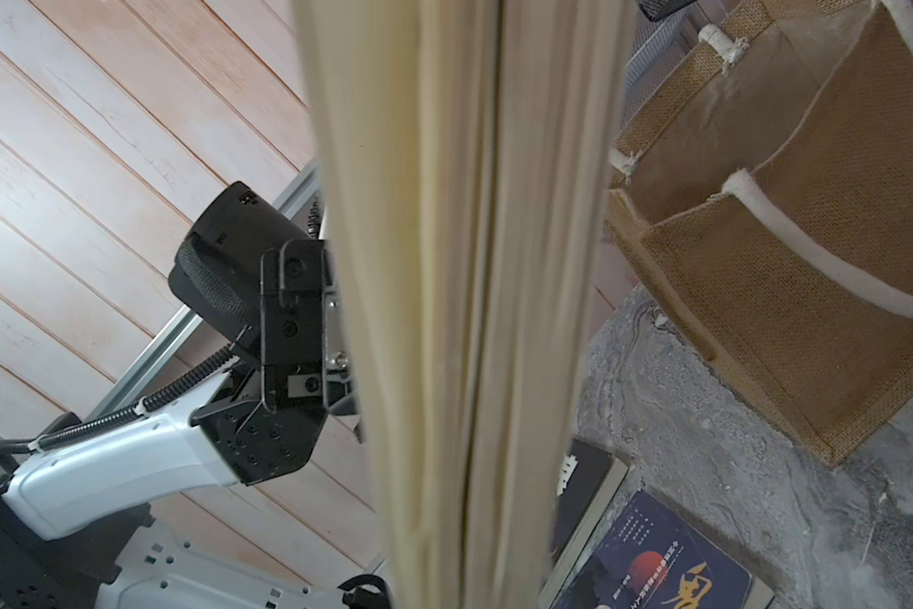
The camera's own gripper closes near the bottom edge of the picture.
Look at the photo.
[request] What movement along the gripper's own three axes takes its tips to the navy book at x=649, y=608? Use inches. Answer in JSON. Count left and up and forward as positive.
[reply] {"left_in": -5.5, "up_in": -12.2, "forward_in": 8.1}
